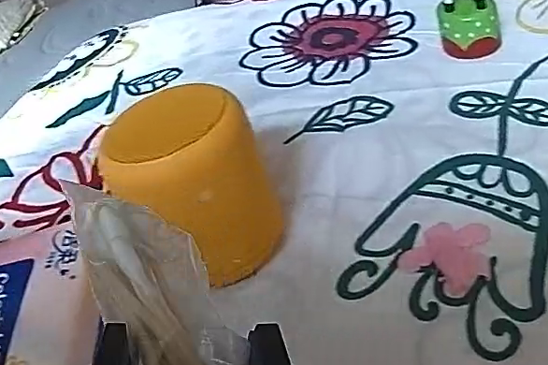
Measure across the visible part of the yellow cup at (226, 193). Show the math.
Real span ~ 9.5 cm
Endpoints: (131, 107), (279, 241)
Apparent span = sqrt((279 - 131)**2 + (241 - 107)**2) = 200 px
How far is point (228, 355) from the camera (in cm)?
11.8
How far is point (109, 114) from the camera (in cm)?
47.8
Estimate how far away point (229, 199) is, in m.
0.248
